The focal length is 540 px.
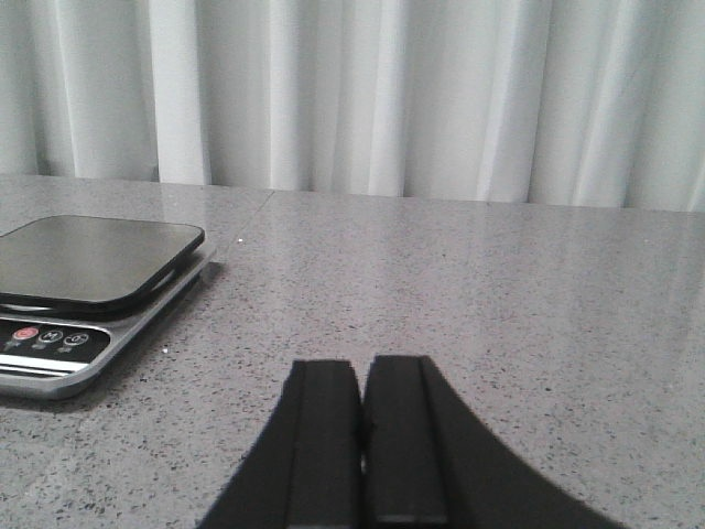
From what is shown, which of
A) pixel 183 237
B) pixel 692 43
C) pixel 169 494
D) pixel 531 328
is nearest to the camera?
pixel 169 494

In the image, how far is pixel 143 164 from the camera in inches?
29.55

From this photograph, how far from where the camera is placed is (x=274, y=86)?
668 mm

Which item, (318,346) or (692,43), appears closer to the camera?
(318,346)

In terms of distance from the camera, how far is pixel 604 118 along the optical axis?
661 millimetres

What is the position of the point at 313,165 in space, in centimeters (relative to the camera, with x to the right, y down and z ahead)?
(-4.7, -11.4, 72.0)

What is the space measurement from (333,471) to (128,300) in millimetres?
275

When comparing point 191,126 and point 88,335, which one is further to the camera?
point 191,126

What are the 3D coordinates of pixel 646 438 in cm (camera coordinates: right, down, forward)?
(14.7, 9.2, 27.1)

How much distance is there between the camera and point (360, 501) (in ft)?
0.233

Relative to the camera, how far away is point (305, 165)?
2.337ft

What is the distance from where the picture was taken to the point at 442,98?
2.265ft

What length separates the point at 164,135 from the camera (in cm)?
70.4

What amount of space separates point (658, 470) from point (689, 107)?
0.564 meters

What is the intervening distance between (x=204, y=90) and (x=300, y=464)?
2.183ft

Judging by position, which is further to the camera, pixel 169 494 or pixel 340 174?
pixel 340 174

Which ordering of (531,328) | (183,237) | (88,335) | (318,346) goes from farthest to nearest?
(183,237), (531,328), (318,346), (88,335)

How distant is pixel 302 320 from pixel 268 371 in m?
0.066

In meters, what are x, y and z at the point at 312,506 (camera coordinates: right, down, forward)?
(-0.005, 0.031, 0.067)

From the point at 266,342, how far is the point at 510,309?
0.182m

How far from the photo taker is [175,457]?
245 mm

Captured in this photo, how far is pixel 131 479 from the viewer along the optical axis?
0.760 ft

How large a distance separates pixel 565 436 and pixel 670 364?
4.59 inches
